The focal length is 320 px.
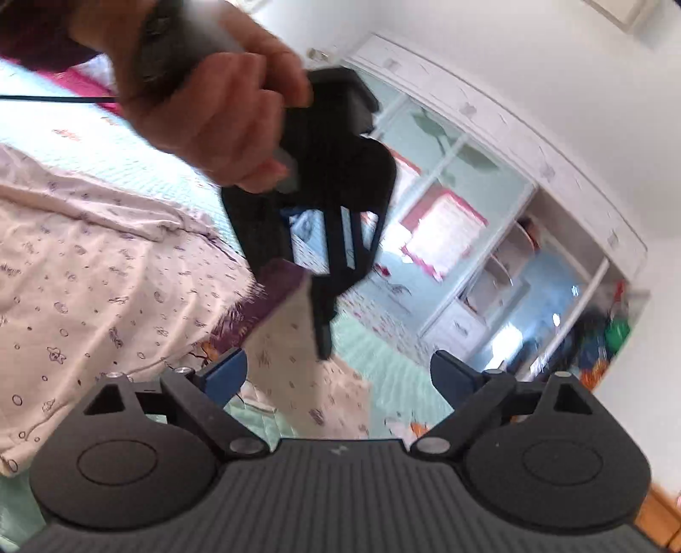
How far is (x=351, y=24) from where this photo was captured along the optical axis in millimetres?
2084

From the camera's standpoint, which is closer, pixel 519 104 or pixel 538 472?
pixel 538 472

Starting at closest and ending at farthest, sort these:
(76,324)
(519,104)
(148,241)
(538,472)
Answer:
(538,472) → (76,324) → (148,241) → (519,104)

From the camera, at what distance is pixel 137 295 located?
25.2 centimetres

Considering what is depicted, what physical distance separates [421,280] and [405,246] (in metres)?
0.27

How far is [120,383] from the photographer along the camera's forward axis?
0.07 m

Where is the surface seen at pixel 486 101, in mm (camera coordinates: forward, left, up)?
(2144, -1198, 1498)

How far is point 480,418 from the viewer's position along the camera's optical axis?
65 millimetres

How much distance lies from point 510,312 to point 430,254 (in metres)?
0.98

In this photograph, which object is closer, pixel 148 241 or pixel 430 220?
pixel 148 241

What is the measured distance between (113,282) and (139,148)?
70.4cm

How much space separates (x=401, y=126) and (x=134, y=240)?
2463 mm

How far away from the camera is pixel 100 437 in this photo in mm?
45

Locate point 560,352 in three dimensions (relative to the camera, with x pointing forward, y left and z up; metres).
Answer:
(2.251, -1.908, -0.628)

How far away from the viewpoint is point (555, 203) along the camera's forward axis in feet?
6.69

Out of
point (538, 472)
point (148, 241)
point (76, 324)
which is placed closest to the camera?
point (538, 472)

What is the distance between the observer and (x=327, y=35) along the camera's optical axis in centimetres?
200.7

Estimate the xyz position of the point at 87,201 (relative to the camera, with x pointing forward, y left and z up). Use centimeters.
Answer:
(29.9, 33.0, 10.2)

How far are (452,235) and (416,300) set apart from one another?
55.9 centimetres

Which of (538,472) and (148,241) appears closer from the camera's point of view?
(538,472)

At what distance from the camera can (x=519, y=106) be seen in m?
2.04

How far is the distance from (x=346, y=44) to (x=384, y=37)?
43.6 centimetres

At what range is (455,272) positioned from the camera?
2271mm
